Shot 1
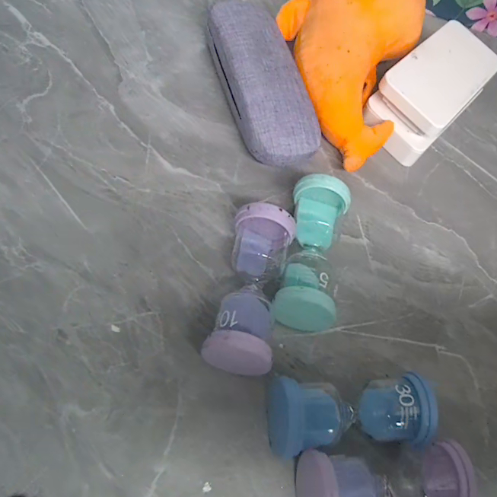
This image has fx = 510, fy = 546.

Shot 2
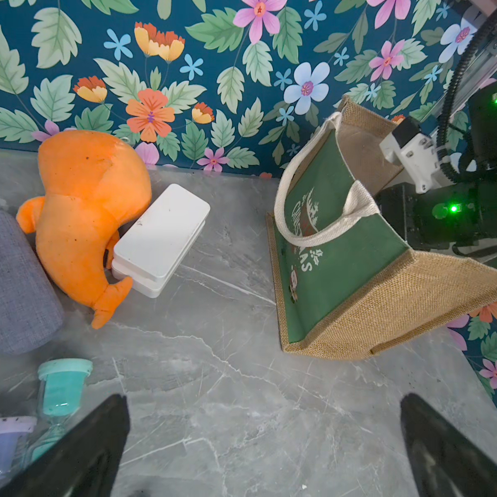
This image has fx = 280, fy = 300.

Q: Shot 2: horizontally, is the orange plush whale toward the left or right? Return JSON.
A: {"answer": "left"}
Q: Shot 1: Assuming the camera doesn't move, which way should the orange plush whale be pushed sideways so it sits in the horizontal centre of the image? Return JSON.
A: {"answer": "left"}
